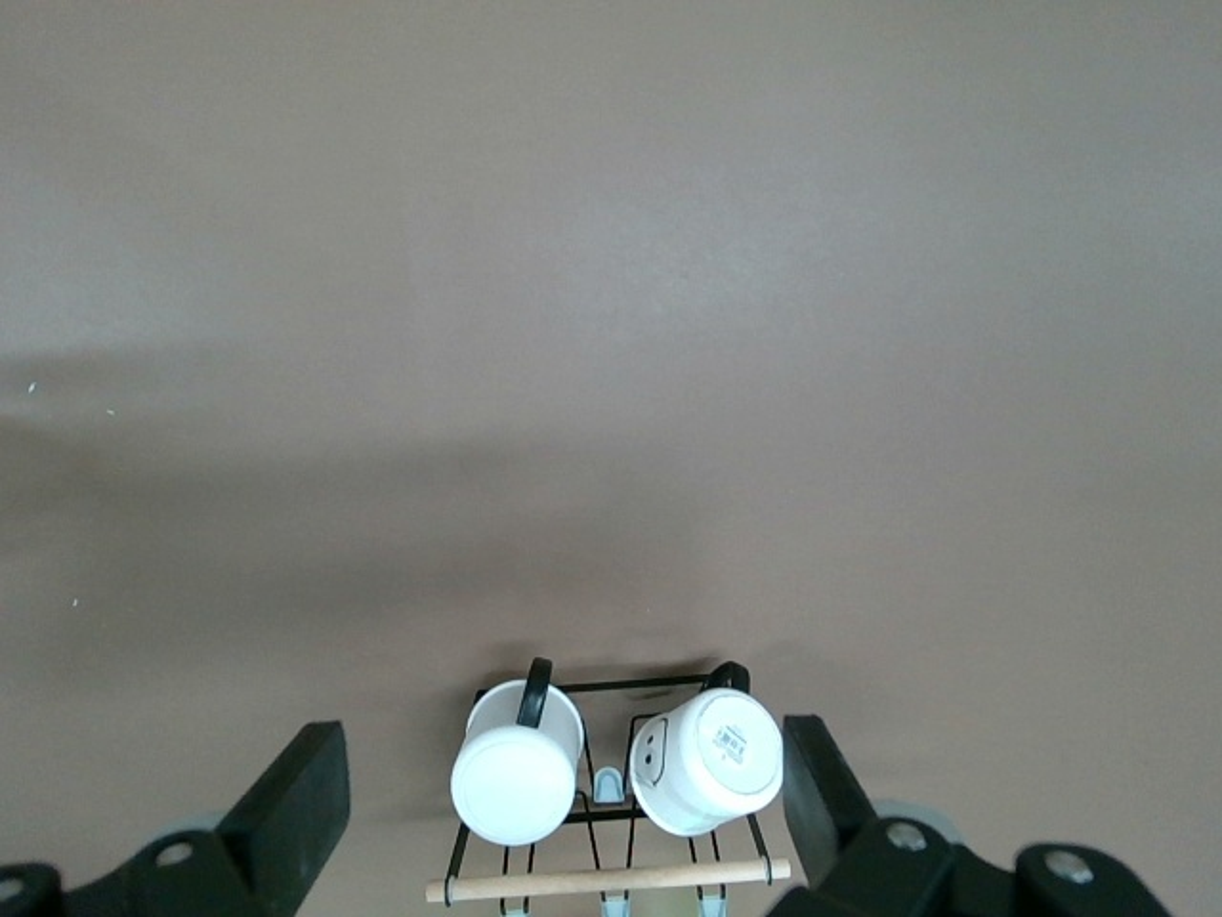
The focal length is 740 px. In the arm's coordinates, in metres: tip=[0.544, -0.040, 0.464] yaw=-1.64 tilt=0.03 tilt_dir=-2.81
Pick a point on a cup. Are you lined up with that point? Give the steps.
Cup: pixel (516, 768)
Going straight down, the gripper lands at: (590, 452)
Offset right in the picture ≈ -0.054 m
Offset up in the picture ≈ -0.206 m
Picture right, in the arm's axes = (cos(yaw), sin(yaw)) = (cos(-1.64), sin(-1.64)) = (-0.069, -0.998)
Picture up, in the arm's axes = (-sin(yaw), cos(yaw)) = (0.998, -0.069)
Move = offset right × picture right + offset up × picture up = -0.054 × (-0.069, -0.998) + (-0.206) × (0.998, -0.069) = (-0.202, 0.068) m
New position = tip + move = (0.544, -0.040) + (-0.202, 0.068) = (0.342, 0.028) m
Length of the move = √((-0.202)² + 0.068²) = 0.213 m
Lined up (within 0.02 m)? 0.213 ≥ 0.02, so no
